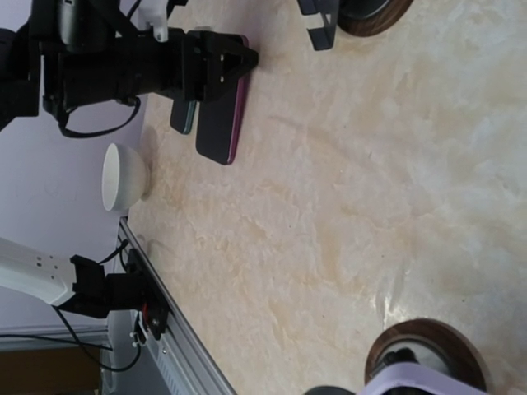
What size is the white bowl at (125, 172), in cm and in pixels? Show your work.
Physical span: about 10.7 cm
Edges: (125, 146), (125, 209)
Span in the image = 209 - 146 = 63 px
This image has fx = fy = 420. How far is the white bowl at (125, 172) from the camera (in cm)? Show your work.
Depth = focal length * physical span / span in the image = 420 * 10.7 / 63 = 71.3 cm
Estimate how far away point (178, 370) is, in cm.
57.4
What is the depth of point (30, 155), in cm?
72.9
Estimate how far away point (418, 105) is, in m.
0.271
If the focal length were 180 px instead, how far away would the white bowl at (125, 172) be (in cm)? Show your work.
Depth = focal length * physical span / span in the image = 180 * 10.7 / 63 = 30.6 cm
